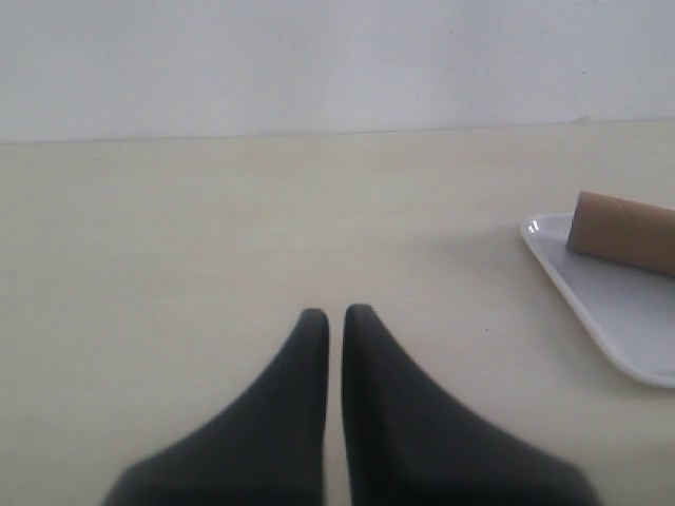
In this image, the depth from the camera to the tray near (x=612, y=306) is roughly 15.2 inches.
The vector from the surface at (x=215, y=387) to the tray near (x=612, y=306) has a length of 11.4 inches.
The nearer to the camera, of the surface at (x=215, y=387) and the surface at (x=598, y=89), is the surface at (x=215, y=387).
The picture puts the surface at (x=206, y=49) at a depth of 24.4 inches.
